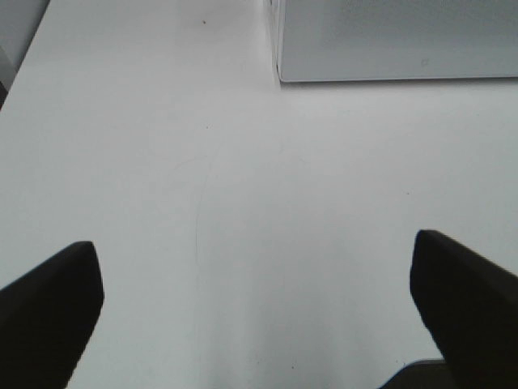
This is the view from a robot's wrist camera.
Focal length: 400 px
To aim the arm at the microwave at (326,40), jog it 8.4 cm to the right and 5.6 cm up.
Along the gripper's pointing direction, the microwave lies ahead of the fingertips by 37.8 cm.
